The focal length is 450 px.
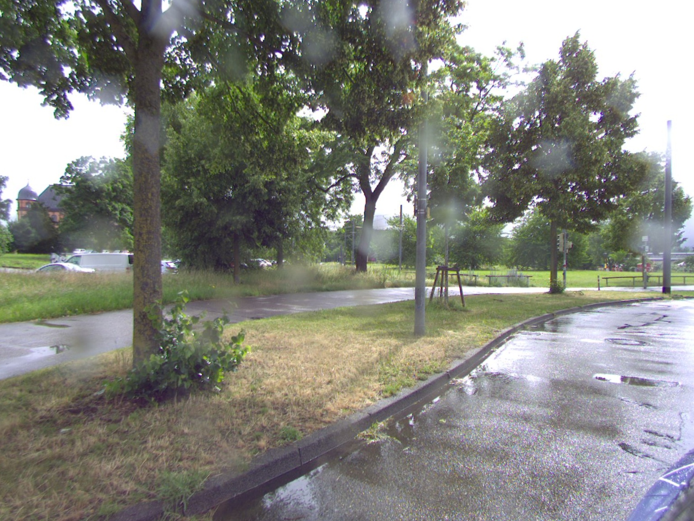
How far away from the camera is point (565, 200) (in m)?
19.1

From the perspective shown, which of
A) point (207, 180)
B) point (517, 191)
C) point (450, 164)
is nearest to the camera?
point (450, 164)

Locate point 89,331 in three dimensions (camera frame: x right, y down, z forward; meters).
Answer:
(-4.82, 1.28, 8.07)

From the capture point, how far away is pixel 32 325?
943cm

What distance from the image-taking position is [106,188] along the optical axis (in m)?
60.4

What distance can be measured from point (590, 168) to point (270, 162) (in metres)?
14.4

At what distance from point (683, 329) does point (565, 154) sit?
28.1 feet

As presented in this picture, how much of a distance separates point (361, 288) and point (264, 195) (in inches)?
270

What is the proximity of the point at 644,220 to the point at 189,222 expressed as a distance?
36985mm

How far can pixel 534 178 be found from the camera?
1923 centimetres

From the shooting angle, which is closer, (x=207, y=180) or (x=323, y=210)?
(x=207, y=180)

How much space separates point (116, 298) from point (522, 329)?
396 inches

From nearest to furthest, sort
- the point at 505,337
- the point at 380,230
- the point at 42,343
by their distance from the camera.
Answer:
the point at 42,343, the point at 505,337, the point at 380,230

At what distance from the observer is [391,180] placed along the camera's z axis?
868 inches

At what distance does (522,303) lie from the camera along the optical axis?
53.6 feet

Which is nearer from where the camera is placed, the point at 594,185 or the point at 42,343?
the point at 42,343

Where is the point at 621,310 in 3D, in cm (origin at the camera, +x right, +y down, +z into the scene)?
(868, 154, 1512)

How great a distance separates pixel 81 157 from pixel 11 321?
64.1 metres

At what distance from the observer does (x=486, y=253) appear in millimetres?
66556

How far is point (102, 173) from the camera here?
202ft

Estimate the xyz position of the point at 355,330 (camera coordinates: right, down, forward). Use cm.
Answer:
(15, 135, 911)

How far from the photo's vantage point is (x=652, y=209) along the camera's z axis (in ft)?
123

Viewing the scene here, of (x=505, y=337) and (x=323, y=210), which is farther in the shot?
(x=323, y=210)
